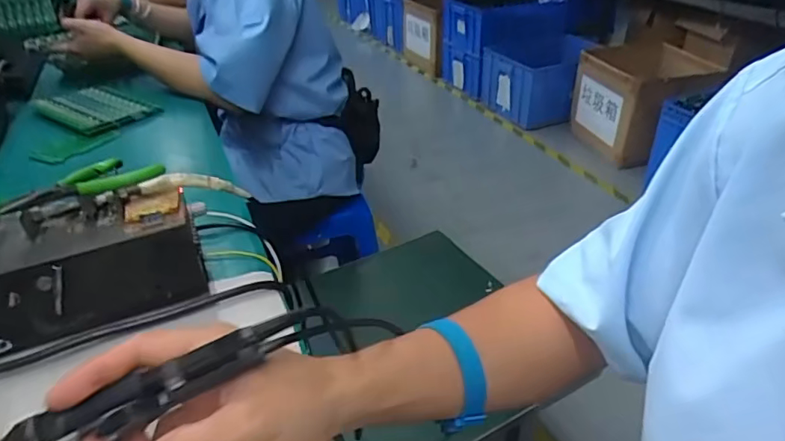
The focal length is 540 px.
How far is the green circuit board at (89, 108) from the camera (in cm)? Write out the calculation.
Endpoints: (33, 102), (160, 110)
Real size ≈ 18.5 cm
Size in pixels = √((160 - 33)² + (110 - 102)²) = 127 px
Distance = focal length · real size / size in pixels = 540 · 18.5 / 127 = 78.7 cm
